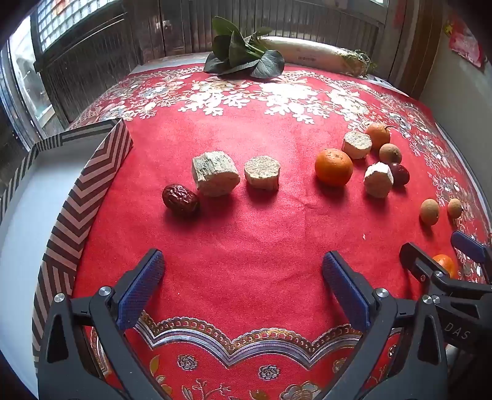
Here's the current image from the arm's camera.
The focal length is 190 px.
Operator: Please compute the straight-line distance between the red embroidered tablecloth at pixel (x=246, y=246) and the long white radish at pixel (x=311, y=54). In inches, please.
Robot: 16.8
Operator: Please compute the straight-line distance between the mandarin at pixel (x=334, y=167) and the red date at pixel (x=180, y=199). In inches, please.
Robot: 4.4
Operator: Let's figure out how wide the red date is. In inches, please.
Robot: 0.8
